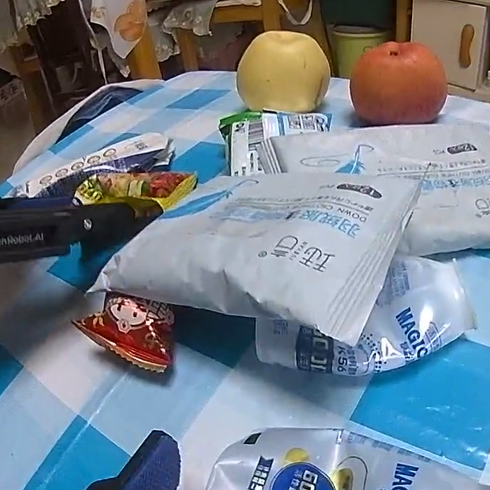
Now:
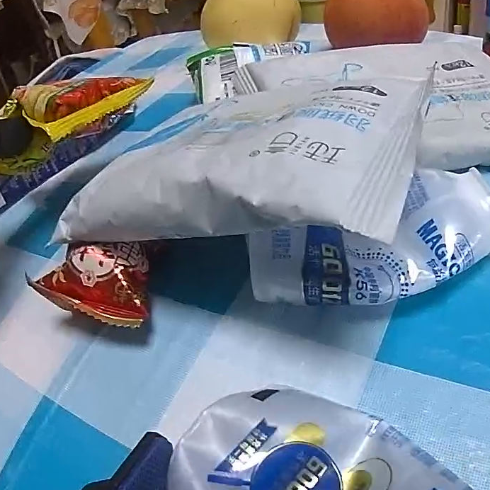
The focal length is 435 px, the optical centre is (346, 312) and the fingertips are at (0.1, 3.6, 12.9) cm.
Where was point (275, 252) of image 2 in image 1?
[275, 329]
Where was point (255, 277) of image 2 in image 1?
[259, 343]
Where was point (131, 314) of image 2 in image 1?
[157, 359]
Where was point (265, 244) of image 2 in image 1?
[267, 323]
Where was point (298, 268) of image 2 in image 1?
[293, 341]
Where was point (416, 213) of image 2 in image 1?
[397, 300]
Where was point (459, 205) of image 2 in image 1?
[435, 296]
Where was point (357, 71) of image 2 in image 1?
[369, 153]
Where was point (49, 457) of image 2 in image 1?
[78, 467]
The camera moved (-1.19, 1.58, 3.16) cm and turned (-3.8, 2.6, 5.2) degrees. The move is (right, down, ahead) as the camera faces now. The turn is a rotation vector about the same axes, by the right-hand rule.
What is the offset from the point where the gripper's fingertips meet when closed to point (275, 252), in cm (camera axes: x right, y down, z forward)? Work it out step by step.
In image 1: (275, 329)
Lens distortion: small
Corrected for the turn = (275, 329) rotated by (3.8, -2.6, -5.2) degrees = (255, 308)
Disparity in y = 308 - 252 = 56 px
Pixels from centre = 308 - 312 = -4 px
Depth = (focal length * move down - pixels from centre * move ahead) / disparity = (435 * 1.58 - (-4) * 3.16) / 56 = (687.3 - (-12.64)) / 56 = 699.94 / 56 = 12.5 cm
Right of the camera = (x - centre x) * depth / focal length = (275 - 346) * 12.5 / 435 = -2.0 cm
Down from the camera = (y - centre y) * depth / focal length = (252 - 312) * 12.5 / 435 = -1.7 cm
Offset = (right, down, depth) - fingertips = (-2.0, -1.7, 12.5) - (0.1, 3.6, 12.9) = (-2.1, -5.3, -0.4) cm
If I closed now, would that point be between the fingertips? no
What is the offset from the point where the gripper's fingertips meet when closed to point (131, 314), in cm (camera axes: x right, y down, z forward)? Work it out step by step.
In image 1: (157, 359)
Lens distortion: too large to triangulate
Depth ~ 13.6 cm
Right of the camera ~ -7.4 cm
Down from the camera ~ 0.1 cm
Offset = (right, down, depth) - fingertips = (-7.4, 0.1, 13.6) - (0.1, 3.6, 12.9) = (-7.5, -3.5, 0.7) cm
If I closed now, would that point be between the fingertips? no
